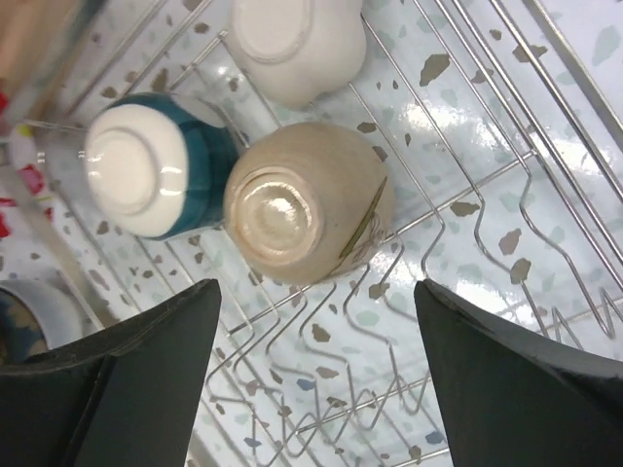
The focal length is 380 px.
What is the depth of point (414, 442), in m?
0.337
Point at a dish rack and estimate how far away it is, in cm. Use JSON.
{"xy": [474, 99], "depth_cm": 25.9}
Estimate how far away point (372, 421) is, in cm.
34.6
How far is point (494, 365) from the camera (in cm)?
8.1
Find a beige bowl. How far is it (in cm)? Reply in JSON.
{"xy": [310, 199], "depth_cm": 21.4}
